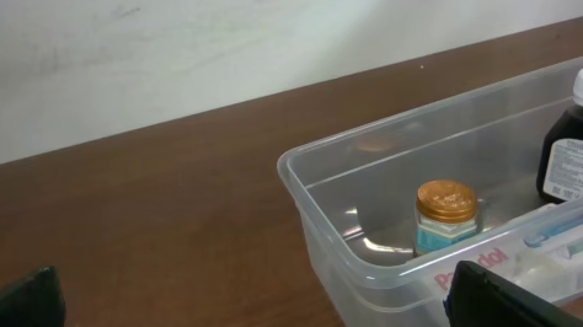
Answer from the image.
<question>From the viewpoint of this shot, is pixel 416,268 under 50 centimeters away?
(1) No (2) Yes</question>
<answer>(2) Yes</answer>
